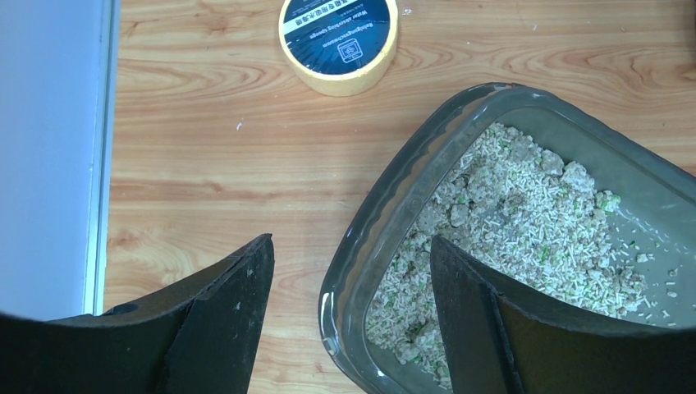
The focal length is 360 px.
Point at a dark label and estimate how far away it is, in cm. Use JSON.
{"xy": [334, 32], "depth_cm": 30.7}
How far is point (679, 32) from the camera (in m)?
0.32
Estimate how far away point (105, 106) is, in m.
0.40
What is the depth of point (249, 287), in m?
0.11
